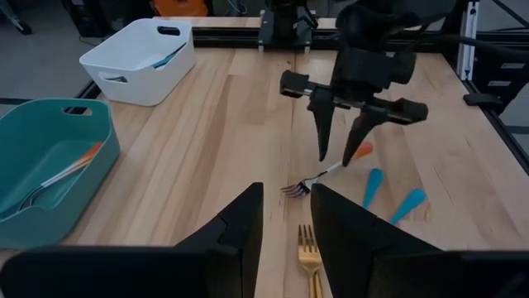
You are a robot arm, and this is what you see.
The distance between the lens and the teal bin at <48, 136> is 41.1 centimeters.
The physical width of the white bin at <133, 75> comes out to 21.5 centimeters.
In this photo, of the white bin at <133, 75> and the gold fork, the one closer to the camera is the gold fork.
